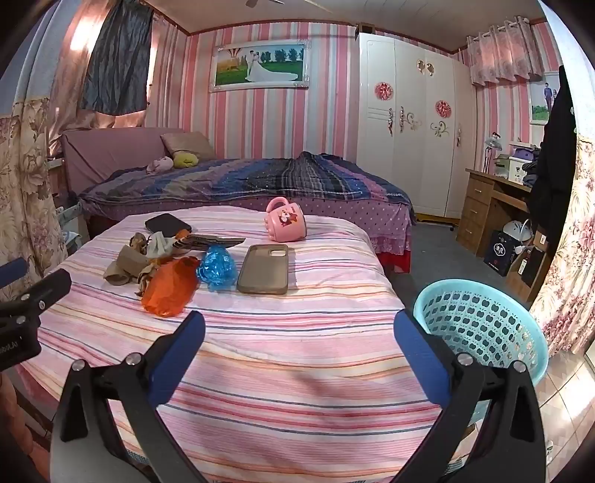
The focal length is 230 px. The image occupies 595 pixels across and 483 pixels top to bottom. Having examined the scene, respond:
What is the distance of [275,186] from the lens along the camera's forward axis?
3.450 ft

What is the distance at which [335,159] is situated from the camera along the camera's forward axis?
8.189 feet

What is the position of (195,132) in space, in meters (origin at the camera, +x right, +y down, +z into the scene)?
(-1.376, -1.493, 2.595)

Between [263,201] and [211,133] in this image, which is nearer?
[263,201]

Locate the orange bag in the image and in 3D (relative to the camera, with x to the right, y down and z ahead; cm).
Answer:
(171, 286), at (-18.0, 6.1, 28.8)

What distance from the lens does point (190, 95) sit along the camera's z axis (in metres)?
2.45

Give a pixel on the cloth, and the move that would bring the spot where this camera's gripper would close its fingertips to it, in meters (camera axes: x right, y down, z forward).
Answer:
(298, 372), offset (-0.001, 0.090, 0.073)

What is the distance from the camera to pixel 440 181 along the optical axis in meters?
2.22

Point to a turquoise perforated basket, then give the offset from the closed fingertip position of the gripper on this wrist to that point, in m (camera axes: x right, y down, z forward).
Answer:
(480, 327), offset (0.351, 0.125, 0.188)

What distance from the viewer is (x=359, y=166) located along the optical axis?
2.24 m

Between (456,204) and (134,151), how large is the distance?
3606 millimetres

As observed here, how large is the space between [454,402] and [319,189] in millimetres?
1040

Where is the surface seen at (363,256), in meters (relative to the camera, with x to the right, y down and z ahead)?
(0.126, 0.023, 0.431)

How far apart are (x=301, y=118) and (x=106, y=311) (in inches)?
115.35

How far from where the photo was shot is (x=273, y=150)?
2.79 m

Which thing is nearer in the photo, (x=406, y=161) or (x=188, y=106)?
(x=406, y=161)

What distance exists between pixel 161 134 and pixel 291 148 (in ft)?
5.46

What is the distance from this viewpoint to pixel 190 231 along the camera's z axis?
50.5cm

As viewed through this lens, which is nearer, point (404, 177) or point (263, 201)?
point (263, 201)

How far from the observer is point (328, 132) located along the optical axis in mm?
2668
